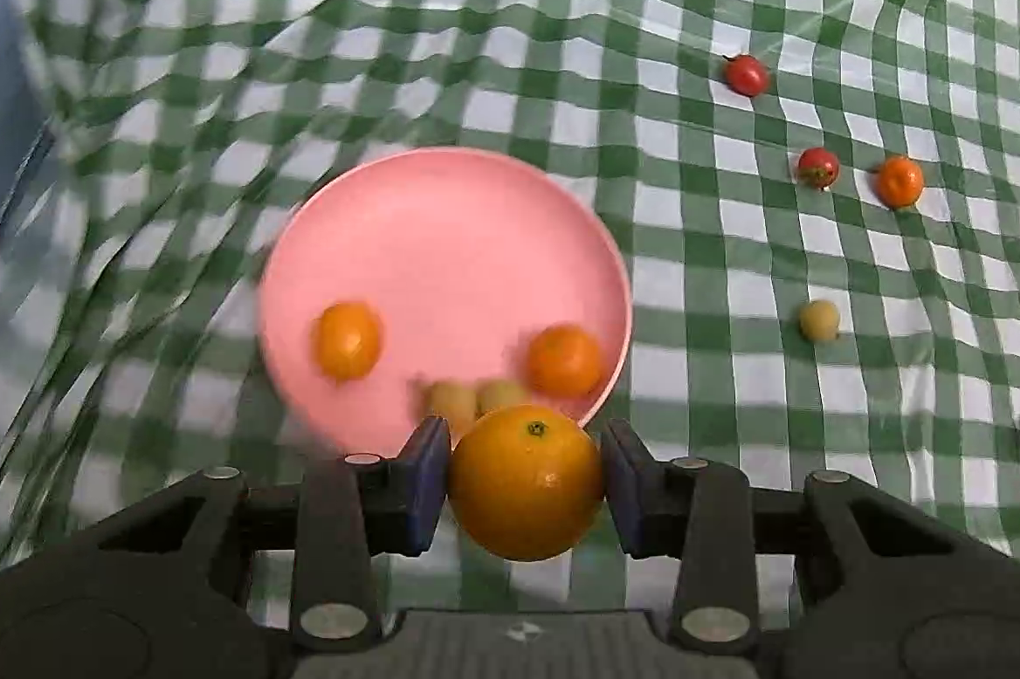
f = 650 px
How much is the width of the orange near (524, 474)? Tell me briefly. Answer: About 3.2 centimeters, judging by the image.
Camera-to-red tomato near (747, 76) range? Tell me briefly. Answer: Roughly 46.8 centimeters.
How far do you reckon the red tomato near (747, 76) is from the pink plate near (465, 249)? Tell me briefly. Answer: Just about 26.5 centimeters.
